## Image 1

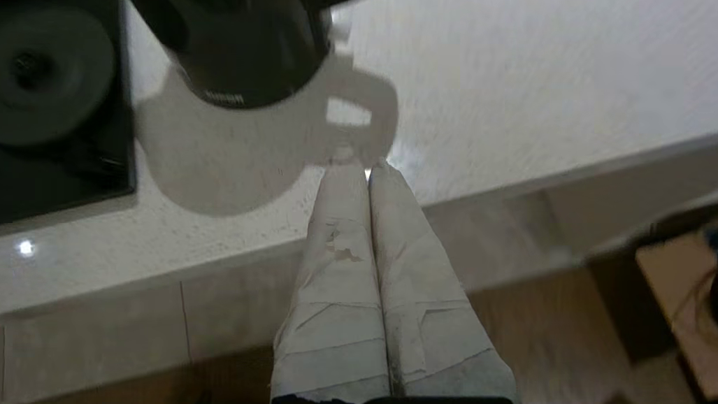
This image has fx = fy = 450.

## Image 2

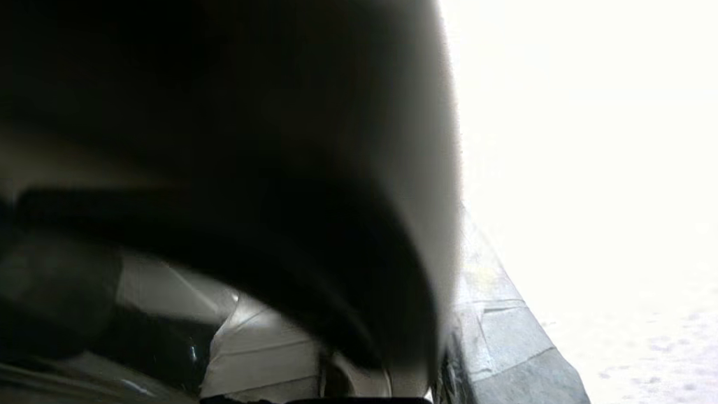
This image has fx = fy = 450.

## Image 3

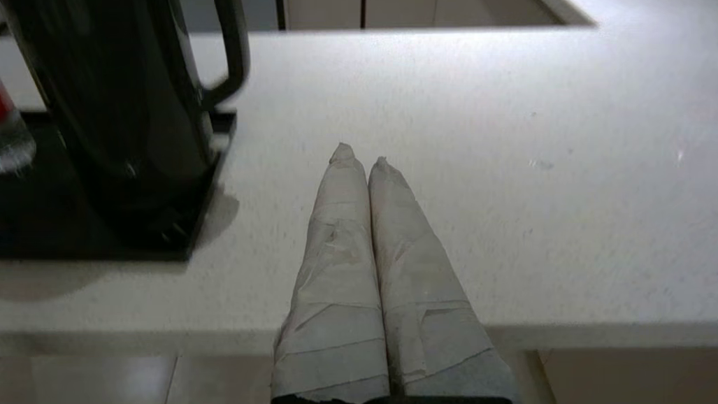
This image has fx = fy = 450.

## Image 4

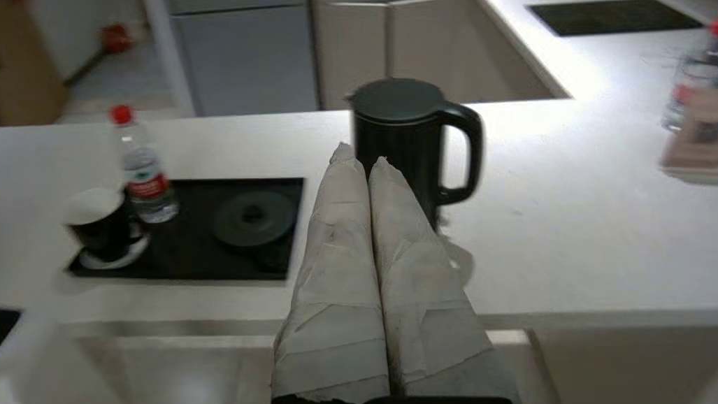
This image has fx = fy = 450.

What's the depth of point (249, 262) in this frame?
69.2 cm
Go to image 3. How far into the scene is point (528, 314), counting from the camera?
36.7 cm
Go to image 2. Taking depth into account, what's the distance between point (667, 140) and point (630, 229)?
7.4 cm
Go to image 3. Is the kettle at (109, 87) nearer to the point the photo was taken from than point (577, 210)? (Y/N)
Y
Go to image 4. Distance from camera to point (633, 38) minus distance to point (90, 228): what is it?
67.6 cm
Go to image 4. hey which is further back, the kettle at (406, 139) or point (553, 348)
point (553, 348)
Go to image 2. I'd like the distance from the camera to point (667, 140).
29.4 cm
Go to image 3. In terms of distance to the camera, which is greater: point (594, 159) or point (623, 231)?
point (594, 159)
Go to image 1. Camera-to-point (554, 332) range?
113.3 cm
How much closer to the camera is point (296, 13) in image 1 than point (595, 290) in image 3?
9.1 cm
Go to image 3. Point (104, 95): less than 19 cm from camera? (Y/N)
N
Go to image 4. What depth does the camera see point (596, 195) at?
78.7 cm
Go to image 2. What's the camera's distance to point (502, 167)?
27.7 cm
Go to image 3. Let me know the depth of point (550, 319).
36.5 cm
